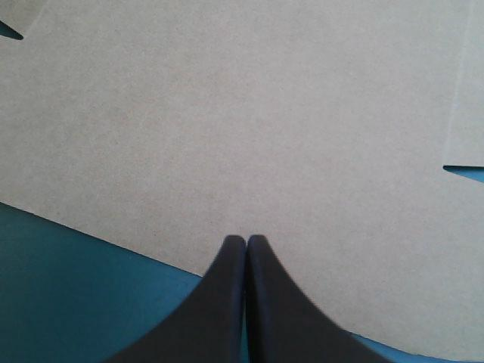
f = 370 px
> Please check if the fingers are aligned to the board at (242, 113) within 49 mm.
Yes
> Is the board at (242, 113) beyond where the jaws end up after a 300 mm advance along their pointing direction?
No
